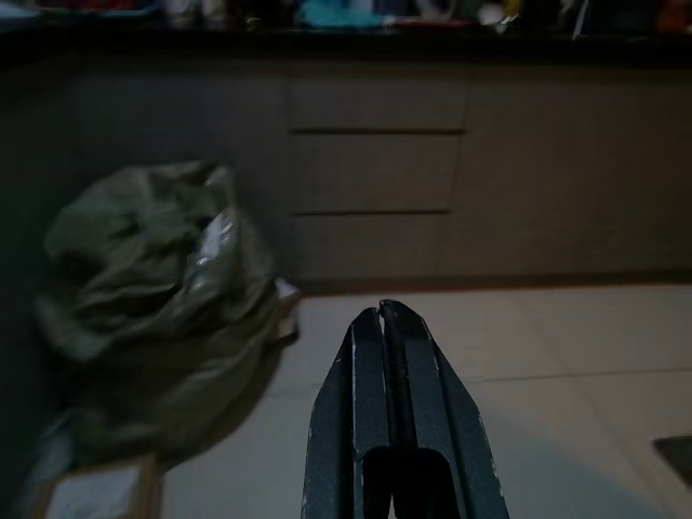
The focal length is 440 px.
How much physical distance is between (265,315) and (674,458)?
100.0cm

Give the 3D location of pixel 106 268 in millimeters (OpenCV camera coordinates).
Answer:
(-424, 27, 773)

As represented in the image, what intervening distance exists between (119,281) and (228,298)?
224 millimetres

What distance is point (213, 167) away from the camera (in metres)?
1.111

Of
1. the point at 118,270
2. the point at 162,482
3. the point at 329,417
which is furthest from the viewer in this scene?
the point at 162,482

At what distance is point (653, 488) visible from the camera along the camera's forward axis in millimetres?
942

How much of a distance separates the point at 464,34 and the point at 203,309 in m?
0.879

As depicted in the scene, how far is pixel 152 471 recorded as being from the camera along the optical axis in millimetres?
856

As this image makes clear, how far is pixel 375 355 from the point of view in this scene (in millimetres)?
84

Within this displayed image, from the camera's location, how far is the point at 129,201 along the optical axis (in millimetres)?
1009

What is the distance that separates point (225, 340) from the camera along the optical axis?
0.932 meters

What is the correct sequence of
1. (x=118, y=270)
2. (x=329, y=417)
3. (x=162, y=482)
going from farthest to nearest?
(x=162, y=482)
(x=118, y=270)
(x=329, y=417)

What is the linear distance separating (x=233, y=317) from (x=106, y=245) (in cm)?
28.1

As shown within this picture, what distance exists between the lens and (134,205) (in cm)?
100.7

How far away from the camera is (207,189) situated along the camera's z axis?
3.420ft

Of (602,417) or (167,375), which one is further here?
(602,417)

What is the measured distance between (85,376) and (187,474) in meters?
0.300

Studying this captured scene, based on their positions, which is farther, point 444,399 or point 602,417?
point 602,417

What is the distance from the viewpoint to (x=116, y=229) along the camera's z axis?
2.673 feet

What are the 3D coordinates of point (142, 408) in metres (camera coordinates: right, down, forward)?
(-0.411, 0.313, 0.881)

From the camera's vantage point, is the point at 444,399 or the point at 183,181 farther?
the point at 183,181

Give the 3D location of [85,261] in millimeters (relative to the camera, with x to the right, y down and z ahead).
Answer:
(-484, 15, 814)

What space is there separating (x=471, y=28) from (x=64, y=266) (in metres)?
1.142
